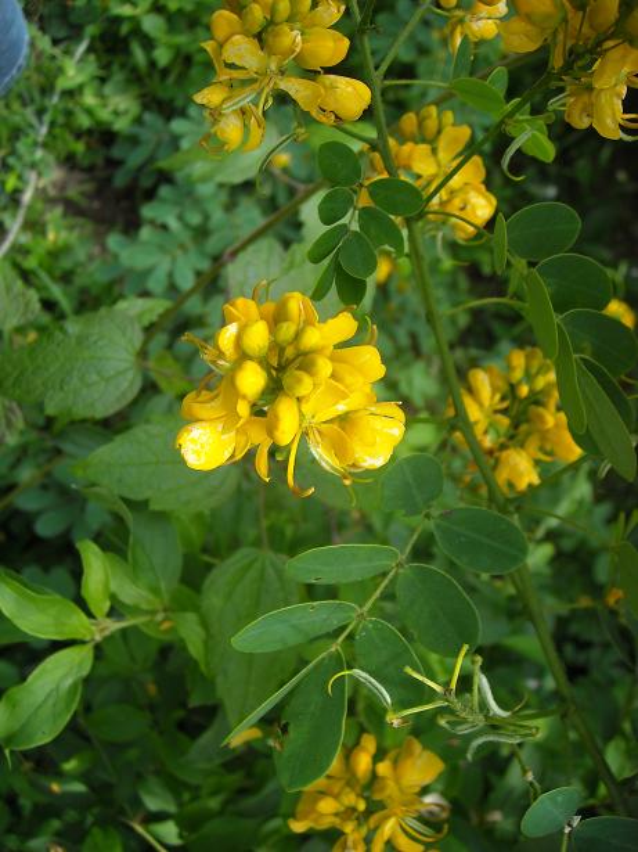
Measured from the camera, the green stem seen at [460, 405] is forty-three centimetres away.
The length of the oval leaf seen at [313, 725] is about four centimetres.
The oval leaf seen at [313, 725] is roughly two centimetres across.
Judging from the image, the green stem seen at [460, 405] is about twenty-eight centimetres long.
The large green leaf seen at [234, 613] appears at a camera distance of forty-seven centimetres.
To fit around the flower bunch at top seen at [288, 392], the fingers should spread six centimetres.
